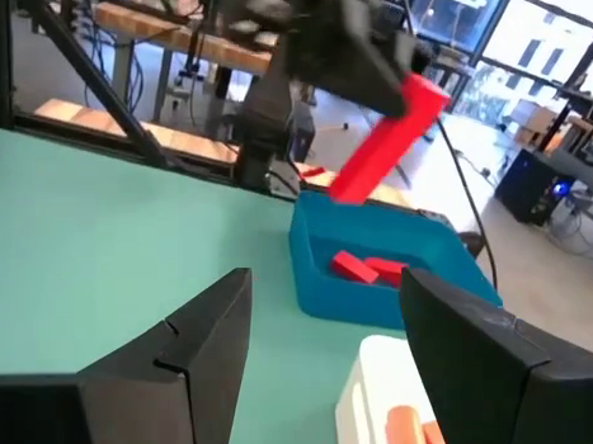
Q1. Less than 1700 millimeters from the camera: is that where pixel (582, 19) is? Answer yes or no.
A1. no

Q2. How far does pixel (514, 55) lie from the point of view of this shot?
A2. about 413.6 centimeters

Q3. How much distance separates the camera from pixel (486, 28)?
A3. about 395.7 centimeters

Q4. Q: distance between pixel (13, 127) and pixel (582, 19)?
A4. about 497.5 centimeters

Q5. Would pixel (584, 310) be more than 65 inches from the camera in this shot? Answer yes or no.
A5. yes

